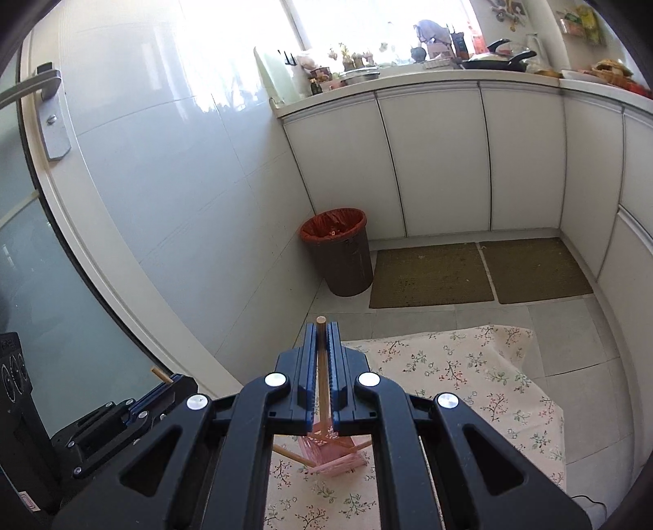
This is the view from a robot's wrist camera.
- Find the distance between the floral cloth at (469, 375) and the camera. A rough figure will do.
- 0.37m
- how far away is the point at (477, 193) from the camera in this shot
A rough figure will do.
- 0.86m
- So how far away from us is the point at (314, 336) in this picture? A rough figure will do.
- 0.11m
- What's the as-the-crow-flies distance from the floral cloth at (469, 375) to the point at (389, 277)? A rough figure will do.
- 0.70m
- How far is the point at (332, 65) located from the point at (357, 300)? A rough figure will do.
- 1.34m
- How much is the distance from the point at (477, 193) to the point at (305, 221)? A rough figure will do.
- 0.75m
- Let me check the distance from the point at (314, 336) to the point at (238, 151). A rough figure will do.
- 0.75m
- Distance from camera to the point at (305, 221) minus distance to the point at (238, 151): what is it? A rough figure will do.
- 0.38m
